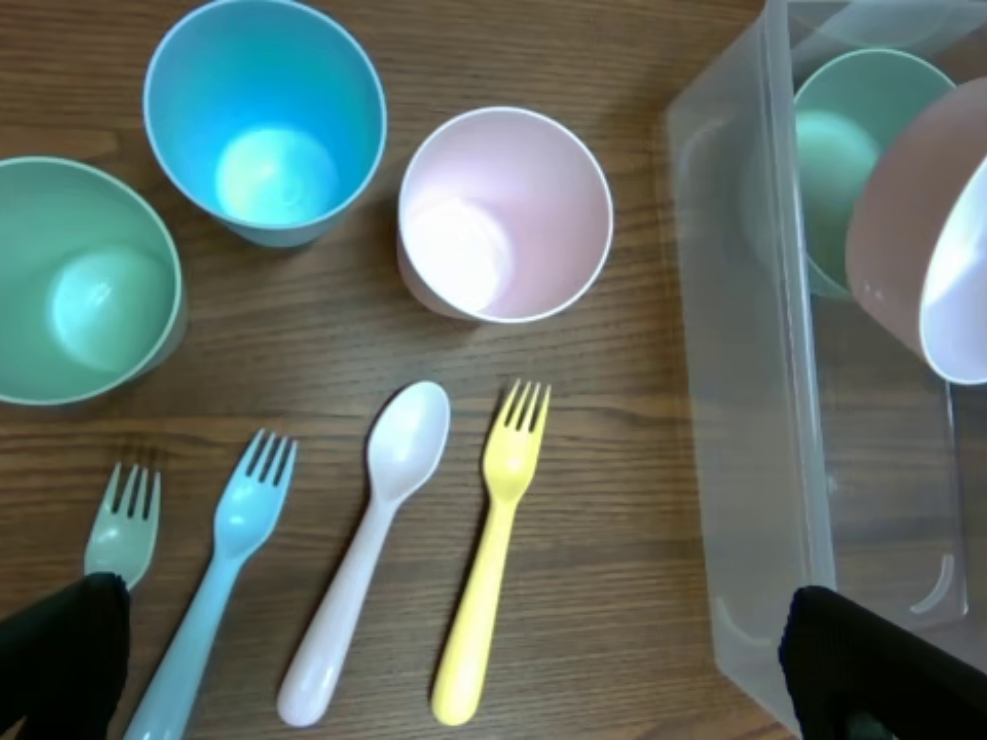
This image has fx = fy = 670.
Vertical direction from the gripper's centerline to the blue cup near (264, 95) in wrist view: up
wrist frame vert delta from the gripper axis to the pale pink bowl near (506, 206) (inches): up: 0.3
the white spoon near (410, 432) forward offset from the jaw tips along the gripper's pointing direction (inches): 7.3
the pale pink bowl near (506, 206) side relative to gripper (left/right): right
finger-to-yellow fork gap (inches): 8.9
the blue cup near (264, 95) left/right of gripper: left
